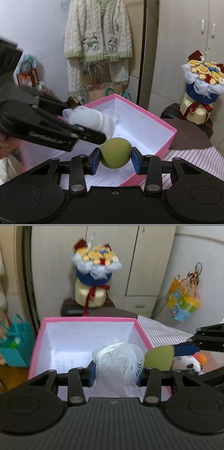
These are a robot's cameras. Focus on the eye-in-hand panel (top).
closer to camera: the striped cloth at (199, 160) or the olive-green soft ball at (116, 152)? olive-green soft ball
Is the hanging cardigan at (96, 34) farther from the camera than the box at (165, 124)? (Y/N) Y.
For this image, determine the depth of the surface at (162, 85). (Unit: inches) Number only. 36
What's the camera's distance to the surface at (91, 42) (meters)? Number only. 0.82
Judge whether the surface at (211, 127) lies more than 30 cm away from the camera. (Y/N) Y.
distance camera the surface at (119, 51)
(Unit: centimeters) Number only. 98
